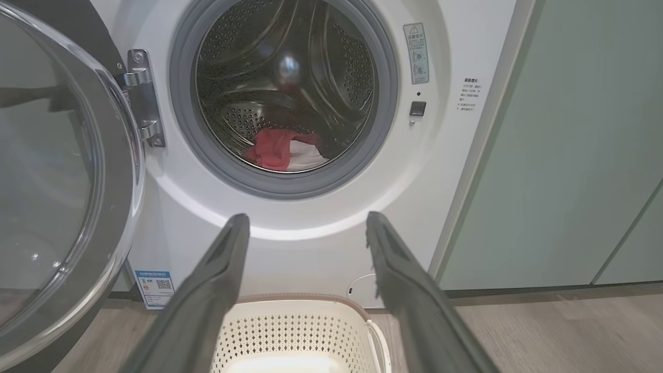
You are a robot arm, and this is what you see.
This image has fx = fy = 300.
Q: Which has the larger distance to the camera, the spot at pixel <11, 259> or the spot at pixel <605, 200>?
A: The spot at pixel <605, 200>.
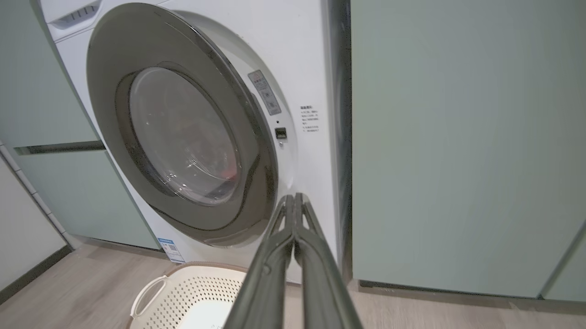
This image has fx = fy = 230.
Q: Which has the larger distance to the camera, the spot at pixel <462, 275> or the spot at pixel <368, 108>?
A: The spot at pixel <462, 275>.
